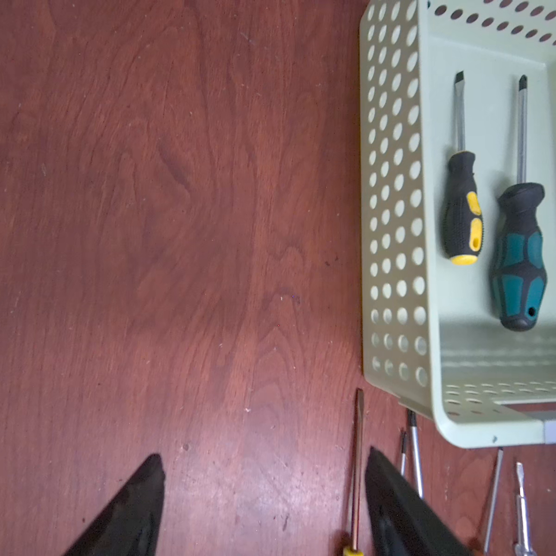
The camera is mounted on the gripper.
Question: In the wrist camera image, what side-to-side and up-down translation aligns the tool tip with the yellow-black screwdriver at 463,207? Report lengths in cm.
Answer: 14.8 centimetres to the right; 3.2 centimetres up.

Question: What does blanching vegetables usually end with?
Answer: A plunge into ice water

Question: Please estimate how far the yellow-black screwdriver at 463,207 lies ahead of the gripper tips along its pointing axis. Report lengths in cm.
Answer: 16.8 centimetres.

Question: Tell the distance of the fingers tips to the bin at 393,217. Report lengths in cm.
Answer: 15.2 centimetres.

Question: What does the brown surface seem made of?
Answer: Wood

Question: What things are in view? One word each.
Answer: Basket, screwdrivers, table, gripper

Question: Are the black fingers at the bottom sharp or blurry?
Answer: Blurry

